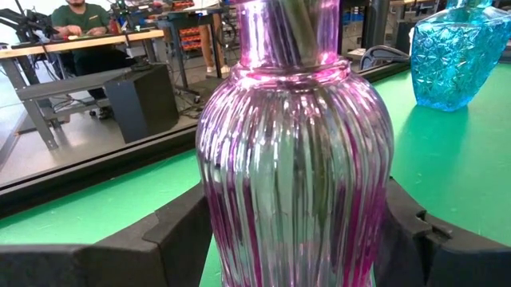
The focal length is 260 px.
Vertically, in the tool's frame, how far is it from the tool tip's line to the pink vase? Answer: 2.9 cm up
